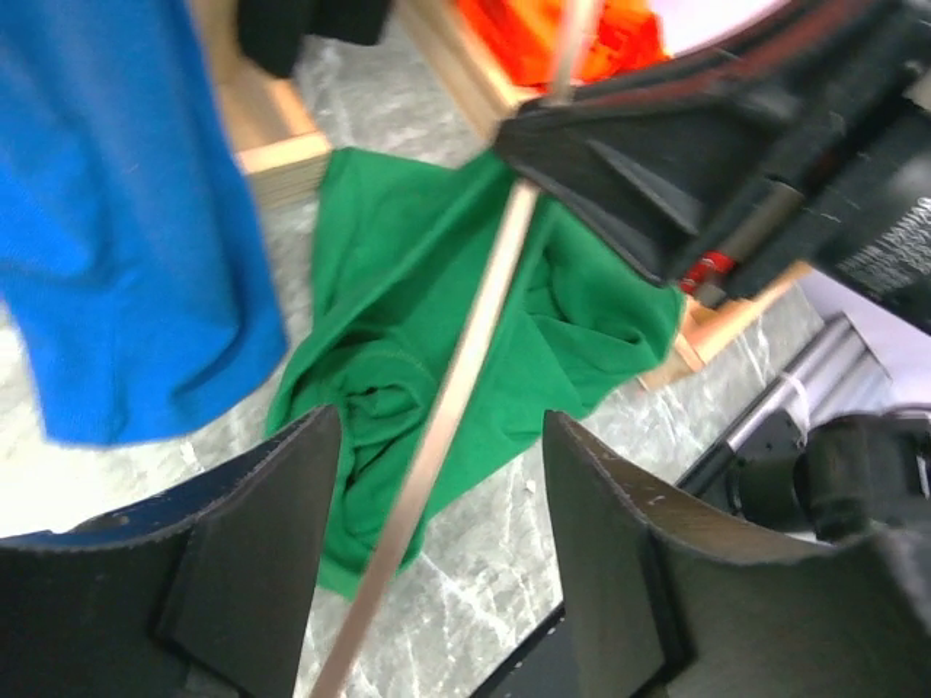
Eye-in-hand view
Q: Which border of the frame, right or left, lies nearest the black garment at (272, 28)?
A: left
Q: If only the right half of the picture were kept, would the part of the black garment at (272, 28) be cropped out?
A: yes
